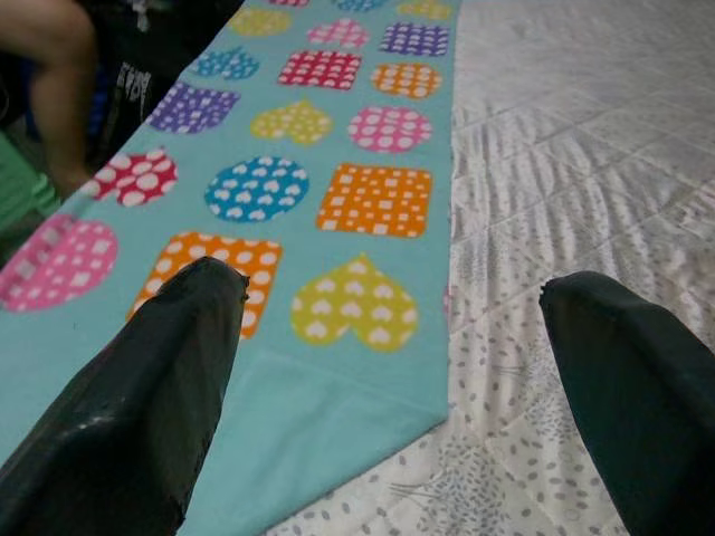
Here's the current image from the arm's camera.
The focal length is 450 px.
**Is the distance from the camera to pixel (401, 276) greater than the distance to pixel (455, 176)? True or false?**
False.

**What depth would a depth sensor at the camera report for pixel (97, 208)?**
21.9 inches.

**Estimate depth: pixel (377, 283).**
18.9 inches, roughly.

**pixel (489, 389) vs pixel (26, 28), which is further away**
That's pixel (26, 28).

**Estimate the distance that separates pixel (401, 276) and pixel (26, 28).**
Straight line: 32.9 inches.

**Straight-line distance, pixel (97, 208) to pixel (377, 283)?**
It's about 14.2 inches.

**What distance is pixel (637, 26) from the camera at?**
It's about 38.0 inches away.

